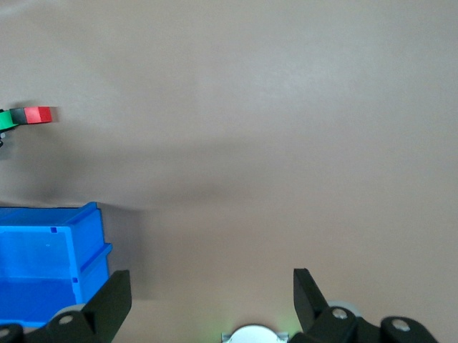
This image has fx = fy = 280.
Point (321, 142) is 0 millimeters above the table.
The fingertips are 499 millimeters off the table.
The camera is 644 millimeters above the table.
